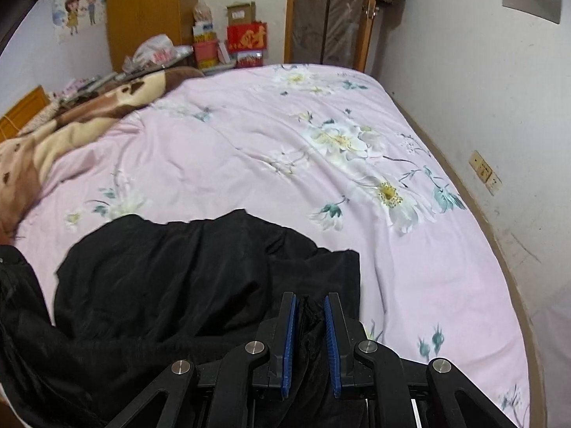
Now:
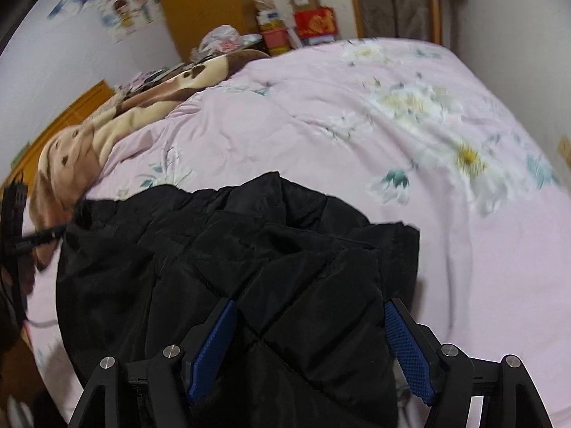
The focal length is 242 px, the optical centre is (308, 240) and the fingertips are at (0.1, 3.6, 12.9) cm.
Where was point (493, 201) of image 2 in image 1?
[407, 225]
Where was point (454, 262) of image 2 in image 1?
[381, 269]
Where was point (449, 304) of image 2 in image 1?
[381, 297]
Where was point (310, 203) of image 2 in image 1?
[274, 234]
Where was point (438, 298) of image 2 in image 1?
[373, 295]
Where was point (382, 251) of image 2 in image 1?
[338, 271]
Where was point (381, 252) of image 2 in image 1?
[338, 272]
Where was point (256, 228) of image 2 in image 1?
[243, 256]
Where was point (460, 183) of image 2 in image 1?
[382, 213]
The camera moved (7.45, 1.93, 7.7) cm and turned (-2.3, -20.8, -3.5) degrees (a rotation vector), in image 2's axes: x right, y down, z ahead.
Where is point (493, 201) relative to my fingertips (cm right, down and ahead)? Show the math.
Same point in image 1: (407, 225)
Lens distortion: too large to triangulate
Depth: about 20.5 cm
Right of the camera: about 20.2 cm
Down from the camera: about -4.3 cm
Offset = (right, down, depth) - fingertips = (20.2, -4.3, 20.5) - (0.1, 3.6, 12.9) = (20.1, -7.9, 7.6) cm
Between the fingers? no
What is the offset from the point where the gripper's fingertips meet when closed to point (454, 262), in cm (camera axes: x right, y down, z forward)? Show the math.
Same point in image 1: (381, 269)
Lens distortion: too large to triangulate
Depth: about 20.2 cm
Right of the camera: about 14.0 cm
Down from the camera: about 2.2 cm
Offset = (right, down, depth) - fingertips = (14.0, 2.2, 20.2) - (0.1, 3.6, 12.9) = (13.9, -1.4, 7.3) cm
Between the fingers? no
